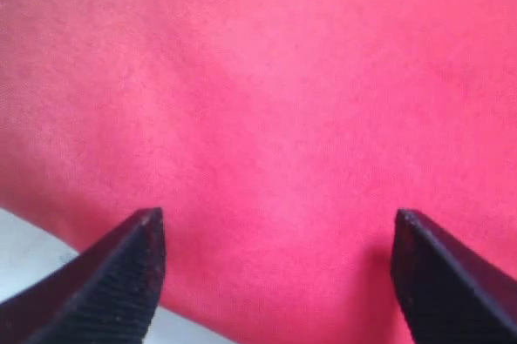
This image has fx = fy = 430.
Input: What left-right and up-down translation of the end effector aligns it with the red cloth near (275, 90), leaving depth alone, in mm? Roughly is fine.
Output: Left 2 millimeters; up 36 millimeters.
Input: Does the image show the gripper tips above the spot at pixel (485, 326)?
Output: Yes.
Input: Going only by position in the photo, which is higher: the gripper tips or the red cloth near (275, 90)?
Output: The red cloth near (275, 90).
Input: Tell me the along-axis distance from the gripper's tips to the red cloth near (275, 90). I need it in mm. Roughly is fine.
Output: 26 millimeters.
